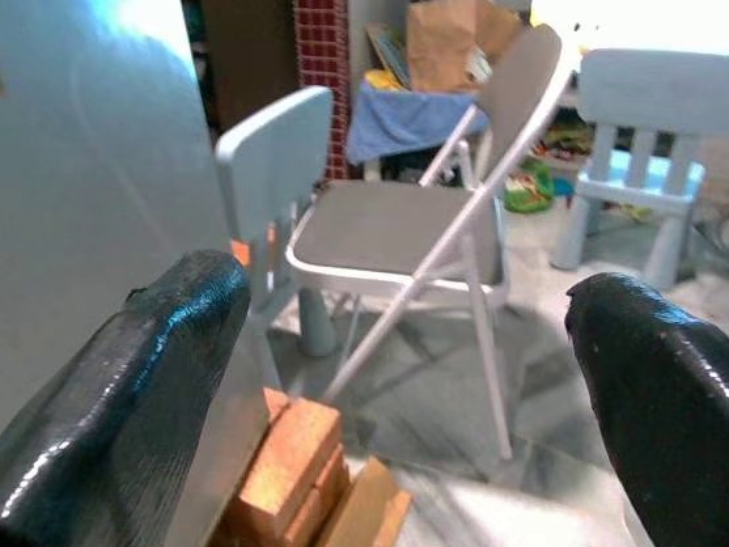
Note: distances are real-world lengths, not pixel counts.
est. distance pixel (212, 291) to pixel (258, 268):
32.7 in
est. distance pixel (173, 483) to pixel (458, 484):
38.0 in
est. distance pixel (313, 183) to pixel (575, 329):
36.5 in
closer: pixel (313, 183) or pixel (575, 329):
pixel (575, 329)
